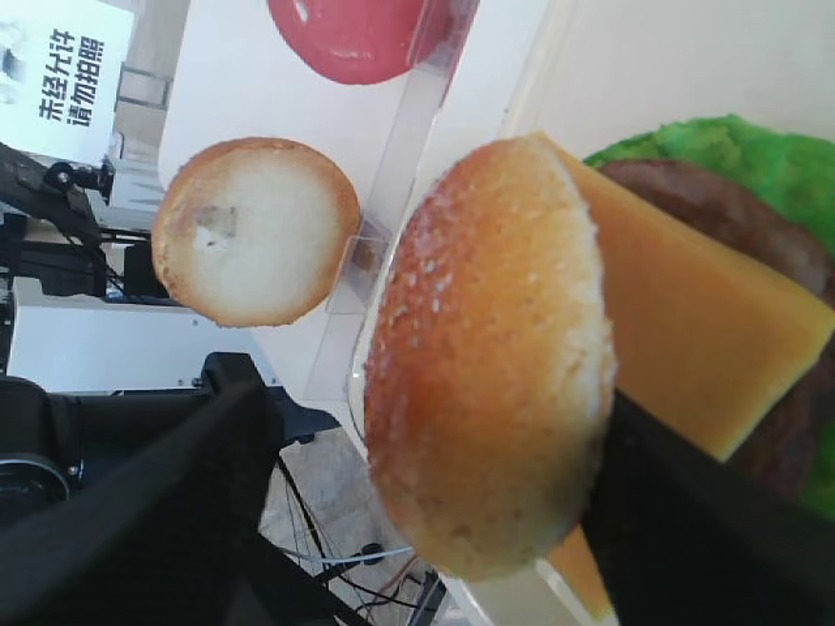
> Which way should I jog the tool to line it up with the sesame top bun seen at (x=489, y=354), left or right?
right
